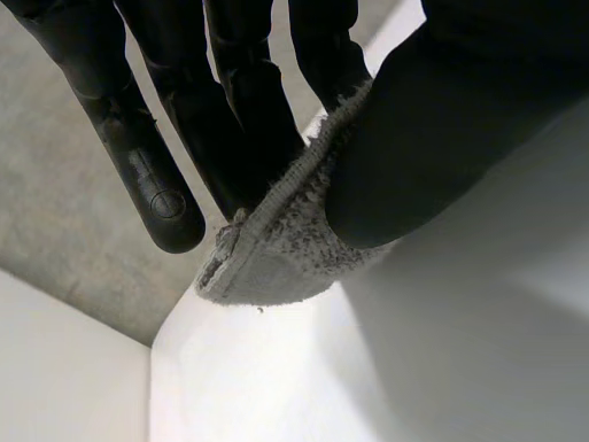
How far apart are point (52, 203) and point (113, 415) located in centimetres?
30.2

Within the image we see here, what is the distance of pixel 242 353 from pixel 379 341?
0.178 meters

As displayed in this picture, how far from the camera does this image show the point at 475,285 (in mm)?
220

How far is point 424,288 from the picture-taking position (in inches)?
9.79

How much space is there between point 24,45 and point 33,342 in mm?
366

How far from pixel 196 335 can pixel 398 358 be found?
347 mm

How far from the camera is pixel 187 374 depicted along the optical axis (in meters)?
0.482

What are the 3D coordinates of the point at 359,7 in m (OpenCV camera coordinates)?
(0.099, -0.320, 0.683)

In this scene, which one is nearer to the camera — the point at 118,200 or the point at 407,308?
the point at 407,308

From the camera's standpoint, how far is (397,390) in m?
0.222

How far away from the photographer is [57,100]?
1.955 feet

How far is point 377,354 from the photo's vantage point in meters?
0.250

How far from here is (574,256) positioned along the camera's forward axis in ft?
0.602

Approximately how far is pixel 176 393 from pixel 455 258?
359 mm

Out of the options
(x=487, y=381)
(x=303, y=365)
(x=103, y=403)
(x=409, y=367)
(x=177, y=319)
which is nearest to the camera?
(x=487, y=381)

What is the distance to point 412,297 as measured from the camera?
252 millimetres

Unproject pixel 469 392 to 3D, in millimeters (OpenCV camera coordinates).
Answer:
(75, 74, 189)

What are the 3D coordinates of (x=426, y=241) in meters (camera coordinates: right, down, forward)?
(0.080, 0.013, 0.269)

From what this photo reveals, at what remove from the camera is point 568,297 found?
17.6cm

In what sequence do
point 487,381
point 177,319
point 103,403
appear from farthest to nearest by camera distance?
point 177,319 → point 103,403 → point 487,381

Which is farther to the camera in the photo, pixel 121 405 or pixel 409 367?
pixel 121 405

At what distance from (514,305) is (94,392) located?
465mm

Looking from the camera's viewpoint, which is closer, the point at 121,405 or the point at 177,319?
the point at 121,405
